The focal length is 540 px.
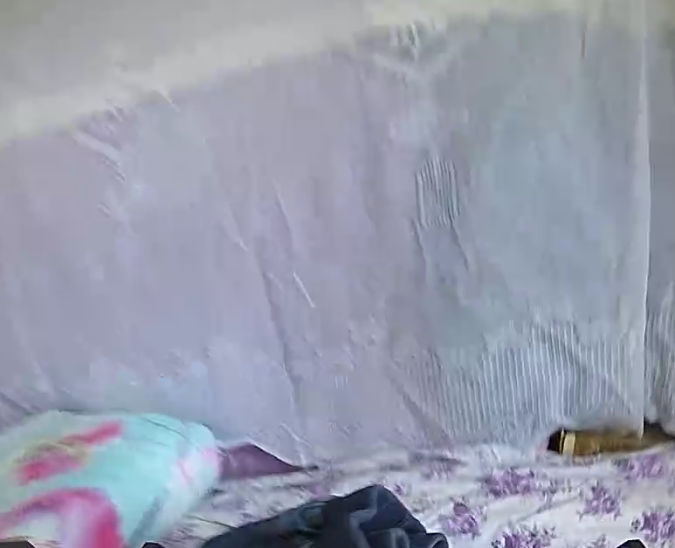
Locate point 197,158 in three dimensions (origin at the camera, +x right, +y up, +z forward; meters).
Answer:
(-0.195, 0.168, 0.730)

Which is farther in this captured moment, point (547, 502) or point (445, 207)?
point (445, 207)

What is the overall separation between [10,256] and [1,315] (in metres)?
0.110

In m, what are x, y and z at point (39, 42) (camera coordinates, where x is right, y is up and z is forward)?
(-0.530, 0.443, 0.796)

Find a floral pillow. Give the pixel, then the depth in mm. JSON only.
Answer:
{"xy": [60, 492], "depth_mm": 537}

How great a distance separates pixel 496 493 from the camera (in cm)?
53.4

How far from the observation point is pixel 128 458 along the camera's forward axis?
2.068 ft

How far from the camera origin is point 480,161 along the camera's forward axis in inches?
23.58

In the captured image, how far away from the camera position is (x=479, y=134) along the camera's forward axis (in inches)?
23.72

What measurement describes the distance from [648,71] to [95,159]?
0.765 meters

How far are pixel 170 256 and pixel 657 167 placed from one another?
2.087ft

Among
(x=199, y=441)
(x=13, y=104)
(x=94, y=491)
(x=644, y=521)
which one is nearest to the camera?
(x=644, y=521)

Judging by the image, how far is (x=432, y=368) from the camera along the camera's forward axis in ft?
2.034

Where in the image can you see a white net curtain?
(392, 195)

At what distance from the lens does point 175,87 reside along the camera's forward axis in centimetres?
73.8

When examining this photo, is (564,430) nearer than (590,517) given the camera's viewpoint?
No

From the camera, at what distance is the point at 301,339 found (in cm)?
70.2

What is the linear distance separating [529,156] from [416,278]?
195 mm

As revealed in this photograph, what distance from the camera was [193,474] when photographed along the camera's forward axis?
0.679m
